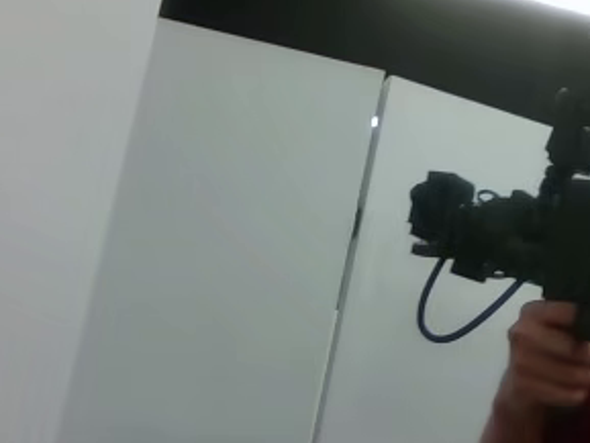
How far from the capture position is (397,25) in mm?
3802

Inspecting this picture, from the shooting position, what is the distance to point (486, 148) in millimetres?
1570

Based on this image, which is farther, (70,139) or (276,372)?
(276,372)

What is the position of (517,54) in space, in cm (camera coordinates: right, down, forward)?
(68.4, -51.3, 386.7)

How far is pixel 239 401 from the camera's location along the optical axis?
1403 mm

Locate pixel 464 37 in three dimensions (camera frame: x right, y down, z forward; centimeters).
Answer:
(51.6, -55.8, 383.9)

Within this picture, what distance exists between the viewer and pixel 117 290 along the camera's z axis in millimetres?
1420

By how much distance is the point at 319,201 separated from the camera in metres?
1.505

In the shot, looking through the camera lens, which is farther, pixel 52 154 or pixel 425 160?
pixel 425 160

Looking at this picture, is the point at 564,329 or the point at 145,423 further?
the point at 145,423

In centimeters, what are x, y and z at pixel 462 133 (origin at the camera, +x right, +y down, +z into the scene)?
(21.0, -11.0, 157.1)

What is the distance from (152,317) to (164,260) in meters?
0.071

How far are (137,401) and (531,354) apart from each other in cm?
62.1

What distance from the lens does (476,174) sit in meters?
1.557

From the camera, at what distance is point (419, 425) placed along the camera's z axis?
1.442 metres

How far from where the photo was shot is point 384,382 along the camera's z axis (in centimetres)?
144.7

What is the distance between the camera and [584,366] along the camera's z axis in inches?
33.68

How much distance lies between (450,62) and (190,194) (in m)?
2.457

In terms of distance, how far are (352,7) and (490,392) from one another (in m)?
2.458

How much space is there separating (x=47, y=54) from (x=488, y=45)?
313.0 cm

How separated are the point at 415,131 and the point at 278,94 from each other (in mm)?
176
